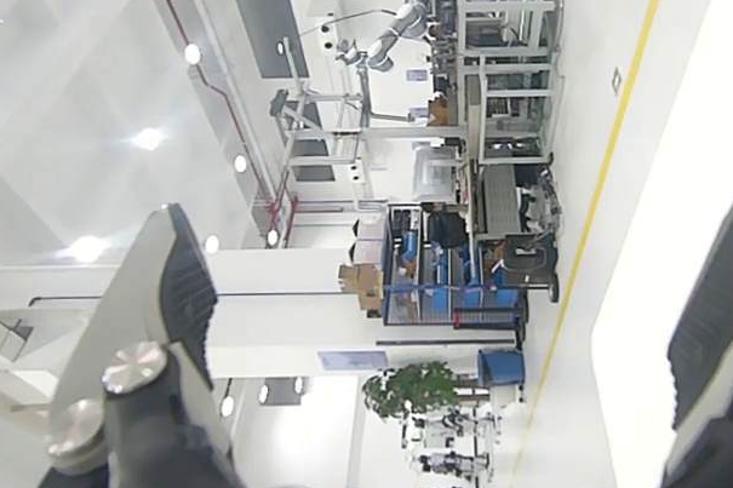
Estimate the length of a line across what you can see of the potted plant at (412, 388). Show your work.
True size ~ 108.1 cm
Opposite edges: (365, 399), (454, 379)
Size in the image = sqrt((454 - 365)**2 + (399 - 379)**2) = 91 px
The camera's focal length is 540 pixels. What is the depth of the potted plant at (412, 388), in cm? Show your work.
Distance from the camera = focal length * true size / size in the image = 540 * 108.1 / 91 = 641.5 cm
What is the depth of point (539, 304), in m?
5.126
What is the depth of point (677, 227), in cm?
61.2
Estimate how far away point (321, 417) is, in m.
7.265
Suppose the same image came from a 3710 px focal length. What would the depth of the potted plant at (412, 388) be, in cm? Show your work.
Distance from the camera = focal length * true size / size in the image = 3710 * 108.1 / 91 = 4407.2 cm
